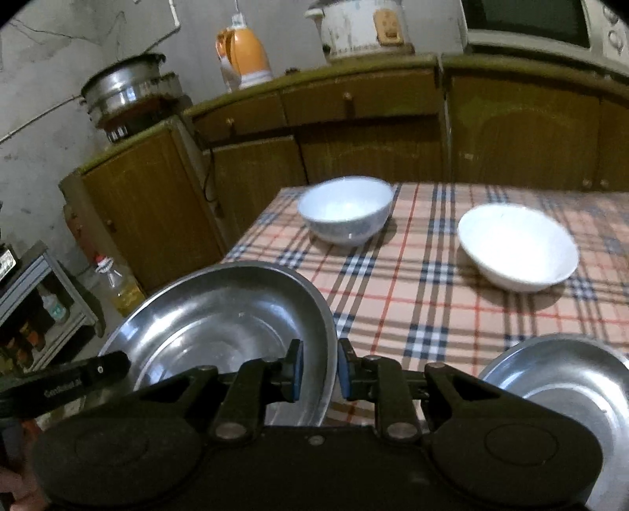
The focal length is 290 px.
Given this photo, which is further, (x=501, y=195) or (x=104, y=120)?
(x=104, y=120)

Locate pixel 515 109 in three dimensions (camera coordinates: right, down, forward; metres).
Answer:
(0.418, -0.347, 0.430)

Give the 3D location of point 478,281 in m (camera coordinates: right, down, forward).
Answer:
(0.188, 0.007, 0.302)

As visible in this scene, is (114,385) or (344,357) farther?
(114,385)

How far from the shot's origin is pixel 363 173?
2.321 ft

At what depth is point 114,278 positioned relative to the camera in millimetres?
923

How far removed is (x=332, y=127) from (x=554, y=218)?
0.533 m

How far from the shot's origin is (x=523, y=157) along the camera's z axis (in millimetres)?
487

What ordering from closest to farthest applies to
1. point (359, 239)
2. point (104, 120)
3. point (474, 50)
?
point (359, 239), point (474, 50), point (104, 120)

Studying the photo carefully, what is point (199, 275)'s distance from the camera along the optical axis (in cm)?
23.0

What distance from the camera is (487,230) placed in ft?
1.034

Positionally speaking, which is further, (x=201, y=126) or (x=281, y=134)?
(x=201, y=126)

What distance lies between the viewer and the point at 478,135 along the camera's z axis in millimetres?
512

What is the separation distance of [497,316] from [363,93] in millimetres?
531

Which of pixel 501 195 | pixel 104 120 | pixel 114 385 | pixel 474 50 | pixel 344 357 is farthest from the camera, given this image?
pixel 104 120

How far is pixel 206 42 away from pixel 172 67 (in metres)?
0.289

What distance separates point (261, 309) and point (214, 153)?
0.801 metres

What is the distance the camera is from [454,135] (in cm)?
54.1

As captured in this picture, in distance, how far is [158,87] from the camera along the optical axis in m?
0.782

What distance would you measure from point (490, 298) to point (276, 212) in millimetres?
392

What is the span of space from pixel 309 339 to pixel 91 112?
115.3cm

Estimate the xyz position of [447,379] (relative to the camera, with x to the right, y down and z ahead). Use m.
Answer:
(0.039, 0.030, 0.076)

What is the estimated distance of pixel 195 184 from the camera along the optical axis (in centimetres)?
91.4
